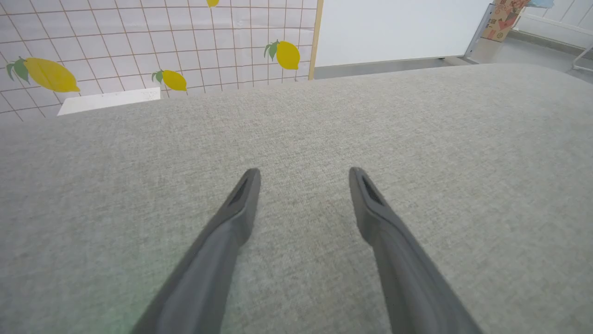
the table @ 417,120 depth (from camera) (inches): 11
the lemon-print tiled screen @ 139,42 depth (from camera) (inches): 21
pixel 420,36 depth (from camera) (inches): 43
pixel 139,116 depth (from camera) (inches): 10
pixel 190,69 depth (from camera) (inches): 24
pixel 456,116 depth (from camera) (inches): 11
